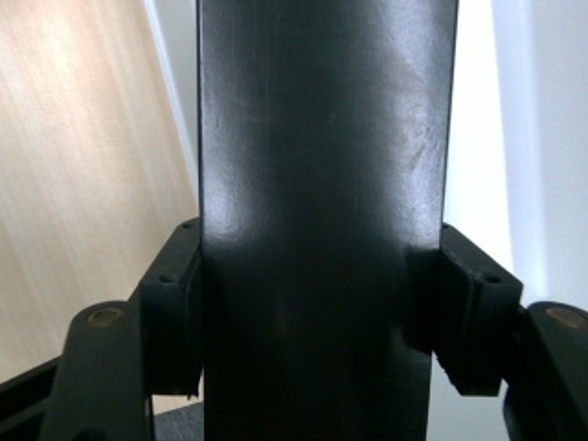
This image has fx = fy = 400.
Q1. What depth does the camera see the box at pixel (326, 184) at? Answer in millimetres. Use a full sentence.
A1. The box at pixel (326, 184) sits 82 millimeters from the camera.

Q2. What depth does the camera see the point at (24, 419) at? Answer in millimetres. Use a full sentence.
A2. The point at (24, 419) sits 59 millimeters from the camera.

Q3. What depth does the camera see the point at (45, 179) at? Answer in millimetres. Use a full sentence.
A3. The point at (45, 179) sits 209 millimeters from the camera.

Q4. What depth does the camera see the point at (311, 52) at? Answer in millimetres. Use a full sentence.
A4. The point at (311, 52) sits 78 millimeters from the camera.

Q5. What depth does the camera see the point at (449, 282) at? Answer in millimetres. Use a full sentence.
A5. The point at (449, 282) sits 82 millimeters from the camera.

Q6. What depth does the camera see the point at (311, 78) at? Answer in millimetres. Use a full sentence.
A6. The point at (311, 78) sits 79 millimeters from the camera.

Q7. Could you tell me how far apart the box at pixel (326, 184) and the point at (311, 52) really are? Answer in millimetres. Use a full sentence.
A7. Taking depth into account, the box at pixel (326, 184) and the point at (311, 52) are 26 millimeters apart.

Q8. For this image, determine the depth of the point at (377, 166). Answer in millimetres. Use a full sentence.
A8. The point at (377, 166) lies at roughly 82 millimeters from the camera.

